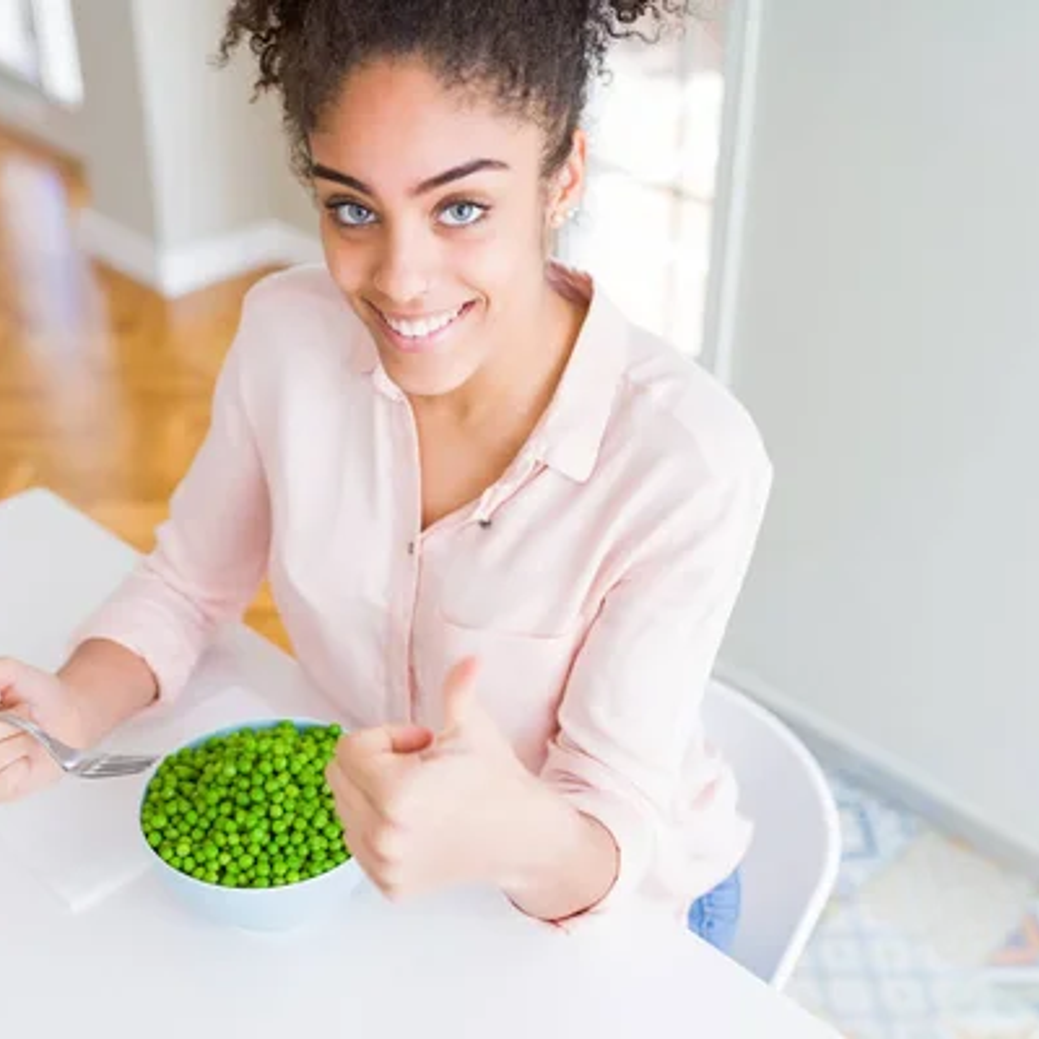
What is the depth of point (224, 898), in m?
0.948
